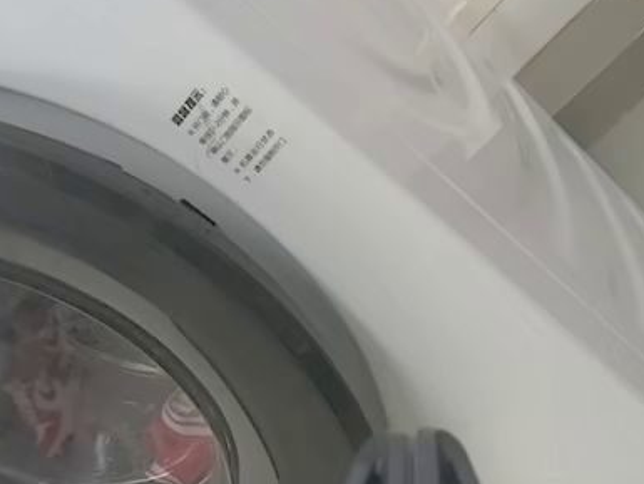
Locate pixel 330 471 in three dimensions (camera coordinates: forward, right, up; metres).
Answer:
(0.403, 0.005, -0.116)

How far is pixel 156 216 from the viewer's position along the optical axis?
13.35 inches

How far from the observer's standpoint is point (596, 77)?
943mm

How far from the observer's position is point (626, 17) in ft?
3.124

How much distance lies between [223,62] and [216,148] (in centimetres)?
3.7

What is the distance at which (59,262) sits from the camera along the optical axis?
36.8 centimetres

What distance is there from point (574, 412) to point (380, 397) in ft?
0.341

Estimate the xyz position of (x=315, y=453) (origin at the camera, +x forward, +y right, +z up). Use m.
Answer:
(0.398, -0.003, -0.105)

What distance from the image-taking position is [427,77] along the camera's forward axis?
0.499m

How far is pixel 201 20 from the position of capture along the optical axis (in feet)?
1.114

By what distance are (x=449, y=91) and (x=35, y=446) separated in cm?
36.2

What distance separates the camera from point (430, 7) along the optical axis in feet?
2.071

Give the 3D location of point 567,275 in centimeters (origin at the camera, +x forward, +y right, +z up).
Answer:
(44.4, 13.8, -1.9)

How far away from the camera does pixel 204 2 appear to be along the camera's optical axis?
34.2cm

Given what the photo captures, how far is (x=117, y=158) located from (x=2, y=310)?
0.179m

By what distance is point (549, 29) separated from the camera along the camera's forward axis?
1034 mm

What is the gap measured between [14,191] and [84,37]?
0.069 metres
